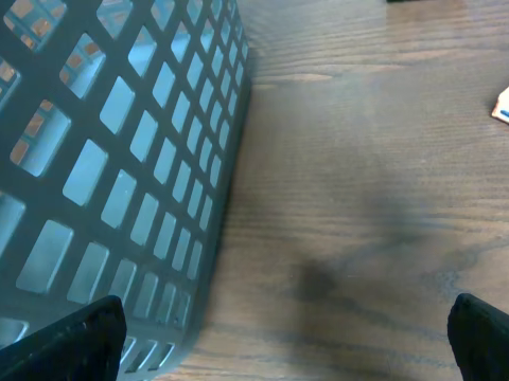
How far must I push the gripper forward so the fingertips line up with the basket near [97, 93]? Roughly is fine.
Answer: Roughly 7 cm.
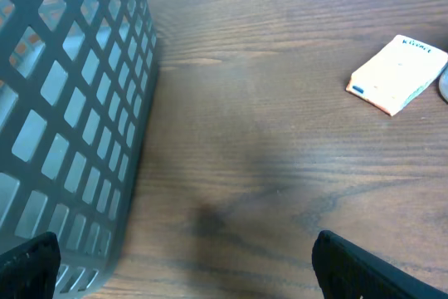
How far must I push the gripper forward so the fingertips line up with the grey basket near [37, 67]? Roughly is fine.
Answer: Roughly 7 cm.
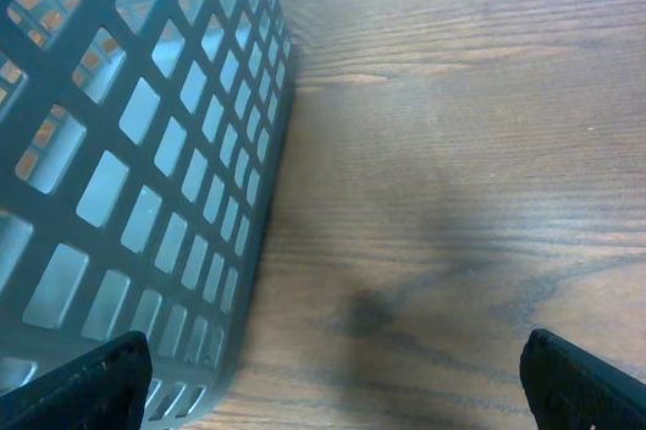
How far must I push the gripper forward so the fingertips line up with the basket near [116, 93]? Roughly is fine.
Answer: Roughly 7 cm.
